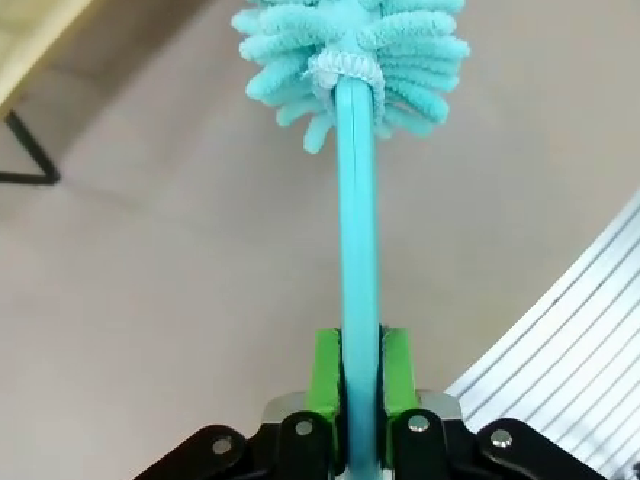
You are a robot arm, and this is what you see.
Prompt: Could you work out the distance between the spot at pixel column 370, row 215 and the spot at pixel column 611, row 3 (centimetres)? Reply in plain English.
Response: Taking depth into account, the spot at pixel column 370, row 215 and the spot at pixel column 611, row 3 are 47.0 cm apart.

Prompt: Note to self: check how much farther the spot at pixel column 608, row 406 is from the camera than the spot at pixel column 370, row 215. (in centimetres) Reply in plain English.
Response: The depth of the spot at pixel column 608, row 406 exceeds that of the spot at pixel column 370, row 215 by 47.3 cm.

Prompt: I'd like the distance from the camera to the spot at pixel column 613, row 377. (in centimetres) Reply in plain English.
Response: Along the camera's viewing axis, the spot at pixel column 613, row 377 is 59.8 cm out.

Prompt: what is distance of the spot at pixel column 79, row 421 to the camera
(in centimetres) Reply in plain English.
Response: The estimated depth of the spot at pixel column 79, row 421 from the camera is 47.7 cm.

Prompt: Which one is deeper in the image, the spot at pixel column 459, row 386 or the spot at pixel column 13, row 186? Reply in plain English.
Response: Of the two, the spot at pixel column 13, row 186 and the spot at pixel column 459, row 386, the farther is the spot at pixel column 459, row 386.

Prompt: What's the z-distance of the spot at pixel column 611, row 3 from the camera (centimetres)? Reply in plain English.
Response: The camera sees the spot at pixel column 611, row 3 at a depth of 43.1 cm.

